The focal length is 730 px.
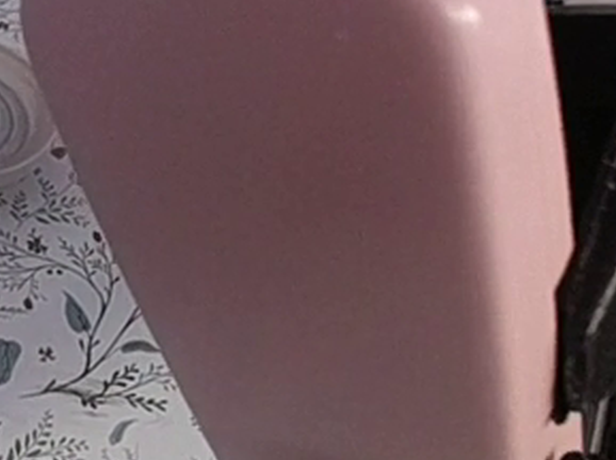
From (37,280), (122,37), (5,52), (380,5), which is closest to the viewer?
(380,5)

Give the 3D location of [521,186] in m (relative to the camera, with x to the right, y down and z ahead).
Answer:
(0.020, -0.004, 0.068)

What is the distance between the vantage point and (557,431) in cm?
9.4

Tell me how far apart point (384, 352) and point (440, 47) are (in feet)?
0.133

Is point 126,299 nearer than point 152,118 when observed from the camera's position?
No

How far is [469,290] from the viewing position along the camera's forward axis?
2.83 inches

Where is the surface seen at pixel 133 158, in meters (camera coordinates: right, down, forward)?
(-0.023, -0.009, 0.093)

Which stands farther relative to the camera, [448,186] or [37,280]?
[37,280]

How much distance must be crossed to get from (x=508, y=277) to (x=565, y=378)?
0.090ft

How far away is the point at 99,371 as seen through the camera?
41.9 cm

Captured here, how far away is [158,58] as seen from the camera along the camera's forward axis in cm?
7.9

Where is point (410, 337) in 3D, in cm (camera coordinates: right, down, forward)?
(1.2, 1.2, 8.1)

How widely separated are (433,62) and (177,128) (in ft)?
0.118

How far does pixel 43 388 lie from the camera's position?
39.1cm

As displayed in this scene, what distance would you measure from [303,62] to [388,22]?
0.011 metres

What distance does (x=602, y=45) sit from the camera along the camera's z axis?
0.131m

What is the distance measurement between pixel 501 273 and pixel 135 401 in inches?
14.93

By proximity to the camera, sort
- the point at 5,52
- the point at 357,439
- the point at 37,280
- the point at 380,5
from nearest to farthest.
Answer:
the point at 380,5
the point at 357,439
the point at 37,280
the point at 5,52

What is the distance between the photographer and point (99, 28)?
8.2 centimetres

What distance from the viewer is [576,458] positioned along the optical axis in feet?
0.314

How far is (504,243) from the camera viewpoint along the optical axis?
6.8 centimetres
